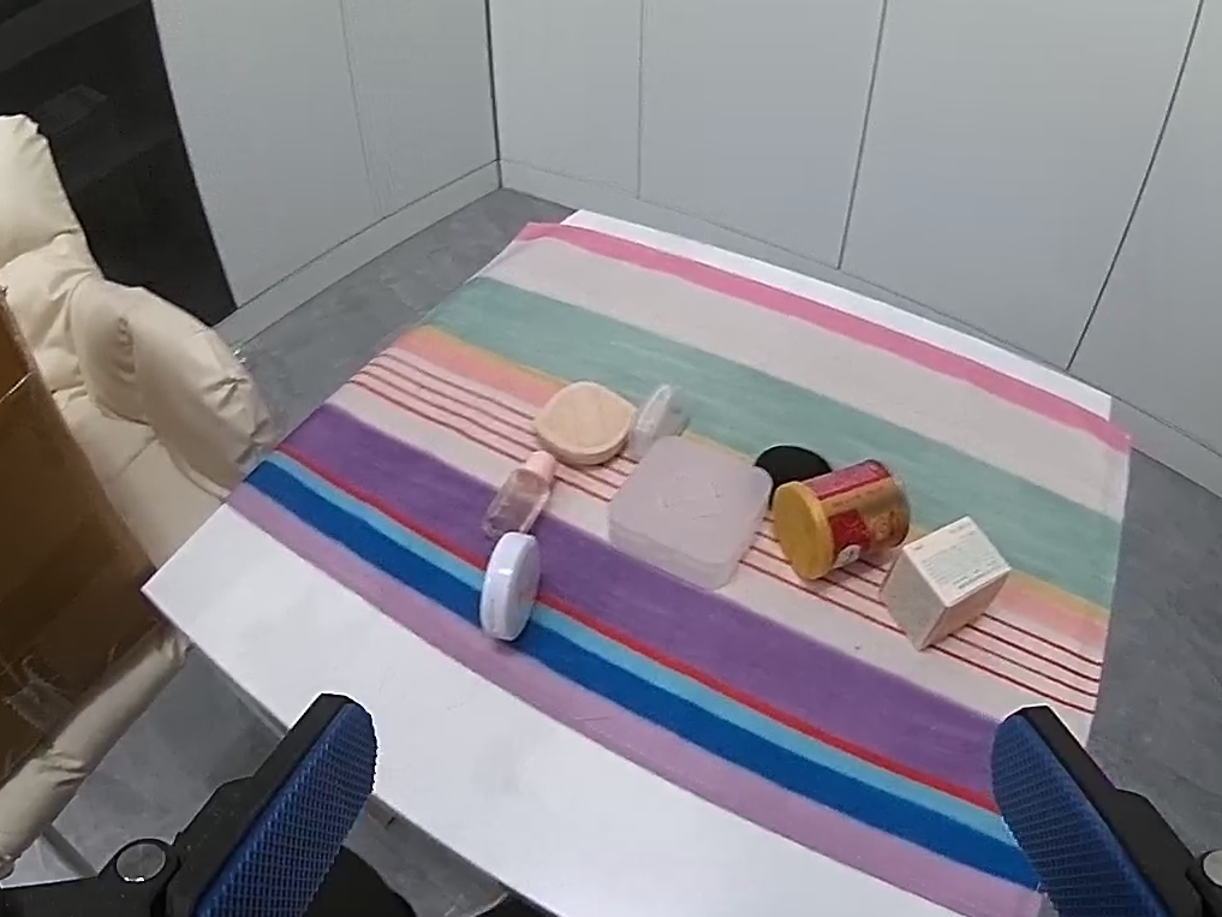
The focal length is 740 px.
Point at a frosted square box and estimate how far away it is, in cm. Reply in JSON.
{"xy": [690, 512], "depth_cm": 42.8}
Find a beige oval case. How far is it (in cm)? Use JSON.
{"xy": [583, 426], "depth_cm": 48.5}
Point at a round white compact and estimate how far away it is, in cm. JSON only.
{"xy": [508, 587], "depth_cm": 36.1}
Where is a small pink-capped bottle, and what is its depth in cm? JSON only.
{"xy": [522, 495], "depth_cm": 44.4}
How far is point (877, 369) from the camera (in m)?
0.563
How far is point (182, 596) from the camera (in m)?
0.398
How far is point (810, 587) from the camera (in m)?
0.428
